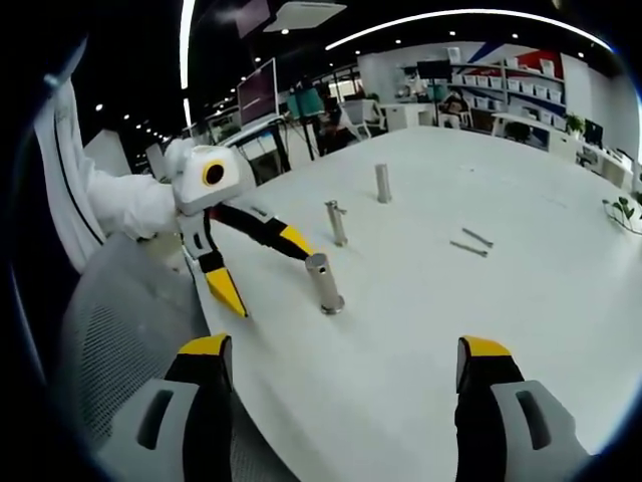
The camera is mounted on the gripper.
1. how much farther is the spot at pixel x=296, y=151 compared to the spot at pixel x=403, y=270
188.7 cm
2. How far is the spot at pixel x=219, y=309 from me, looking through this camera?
23.7 cm
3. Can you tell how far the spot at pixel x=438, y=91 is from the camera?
275.4 cm
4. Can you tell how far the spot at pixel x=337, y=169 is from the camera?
55.1 cm
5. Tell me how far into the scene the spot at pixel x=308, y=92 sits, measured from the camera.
154.2 cm
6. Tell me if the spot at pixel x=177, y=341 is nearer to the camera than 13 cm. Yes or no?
no
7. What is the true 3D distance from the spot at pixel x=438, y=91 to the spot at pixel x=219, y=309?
432.6 cm
